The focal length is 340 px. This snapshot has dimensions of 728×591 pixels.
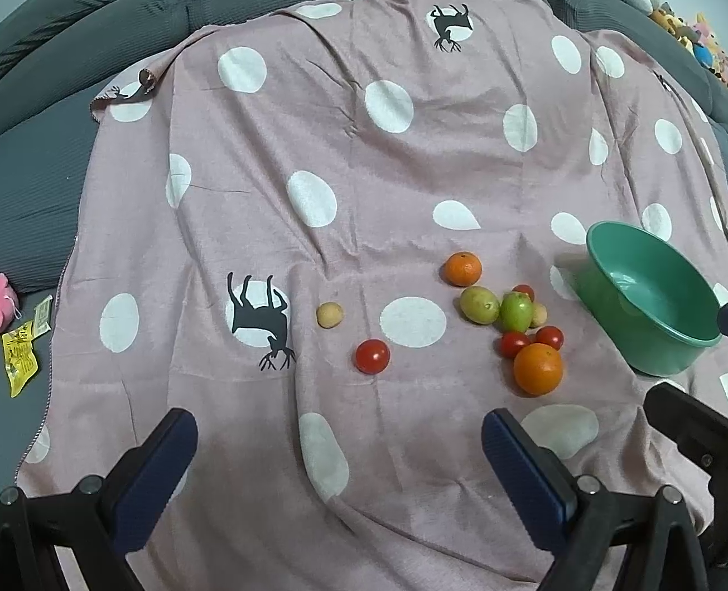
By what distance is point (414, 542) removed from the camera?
0.554ft

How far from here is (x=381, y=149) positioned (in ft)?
1.33

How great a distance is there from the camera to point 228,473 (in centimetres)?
22.1

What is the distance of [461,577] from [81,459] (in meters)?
0.33

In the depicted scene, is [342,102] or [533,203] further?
[533,203]

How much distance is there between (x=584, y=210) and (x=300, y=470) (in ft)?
1.83

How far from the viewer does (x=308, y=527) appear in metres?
0.19

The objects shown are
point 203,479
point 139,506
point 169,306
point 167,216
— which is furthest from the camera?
point 167,216

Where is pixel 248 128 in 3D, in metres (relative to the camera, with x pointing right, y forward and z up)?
(-0.134, 0.357, 0.201)

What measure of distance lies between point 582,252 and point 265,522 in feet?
1.66

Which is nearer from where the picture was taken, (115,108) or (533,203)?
(115,108)

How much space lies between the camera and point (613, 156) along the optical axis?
46.0cm

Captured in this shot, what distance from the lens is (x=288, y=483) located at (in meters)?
0.22

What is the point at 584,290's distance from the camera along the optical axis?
12.16 inches

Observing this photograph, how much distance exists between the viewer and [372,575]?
0.16 m

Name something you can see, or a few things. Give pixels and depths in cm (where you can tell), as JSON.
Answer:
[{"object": "pink polka-dot blanket", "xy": [343, 134], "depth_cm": 39.4}, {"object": "empty green bowl", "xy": [649, 307]}, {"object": "small yellow fruit", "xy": [328, 315], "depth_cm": 33.4}, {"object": "yellow packet", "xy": [19, 359]}, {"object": "lone tomato", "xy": [371, 355], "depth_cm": 28.9}]

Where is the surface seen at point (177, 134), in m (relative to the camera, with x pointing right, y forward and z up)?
(-0.216, 0.330, 0.195)

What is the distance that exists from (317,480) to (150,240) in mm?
322
